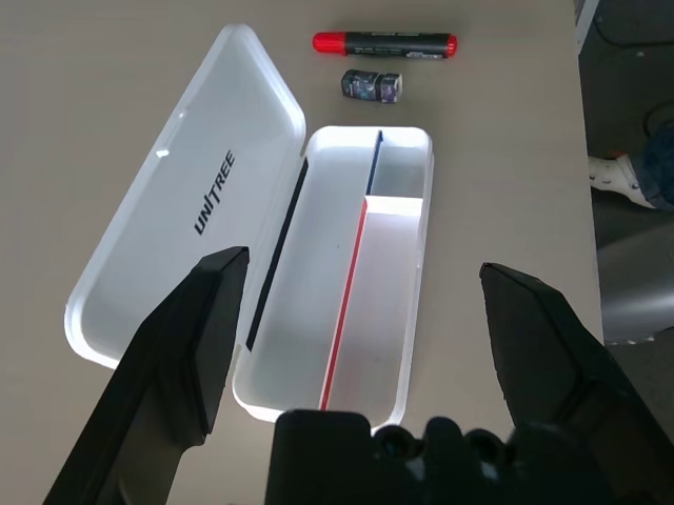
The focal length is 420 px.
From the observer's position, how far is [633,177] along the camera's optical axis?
1.037 meters

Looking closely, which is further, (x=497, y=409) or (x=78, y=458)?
(x=497, y=409)

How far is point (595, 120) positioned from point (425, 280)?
50.93 inches

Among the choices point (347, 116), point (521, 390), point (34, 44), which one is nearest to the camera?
point (521, 390)

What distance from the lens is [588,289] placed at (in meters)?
0.218

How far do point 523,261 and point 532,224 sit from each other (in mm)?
27

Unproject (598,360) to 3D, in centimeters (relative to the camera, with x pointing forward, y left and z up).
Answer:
(7.6, -4.8, -1.9)

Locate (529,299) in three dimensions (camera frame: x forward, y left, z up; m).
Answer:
(0.093, -0.043, -0.010)

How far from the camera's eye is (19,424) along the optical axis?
0.239 meters

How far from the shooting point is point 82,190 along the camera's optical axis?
34.5 centimetres

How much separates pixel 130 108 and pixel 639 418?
447mm

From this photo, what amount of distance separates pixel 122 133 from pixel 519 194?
0.340m

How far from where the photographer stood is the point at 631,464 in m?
0.065

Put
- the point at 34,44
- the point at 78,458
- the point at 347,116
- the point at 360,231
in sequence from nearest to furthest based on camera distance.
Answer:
the point at 78,458, the point at 360,231, the point at 347,116, the point at 34,44

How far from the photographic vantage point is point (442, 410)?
0.656ft

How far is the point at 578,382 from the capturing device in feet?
0.241

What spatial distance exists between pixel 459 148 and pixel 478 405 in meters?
0.174

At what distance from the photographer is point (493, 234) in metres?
0.249

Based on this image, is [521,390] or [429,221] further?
[429,221]

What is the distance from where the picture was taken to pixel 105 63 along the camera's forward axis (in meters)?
0.458

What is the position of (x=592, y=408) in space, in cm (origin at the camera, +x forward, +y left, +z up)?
(7.2, -4.5, -2.7)

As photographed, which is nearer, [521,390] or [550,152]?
[521,390]

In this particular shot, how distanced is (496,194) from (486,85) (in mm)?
108
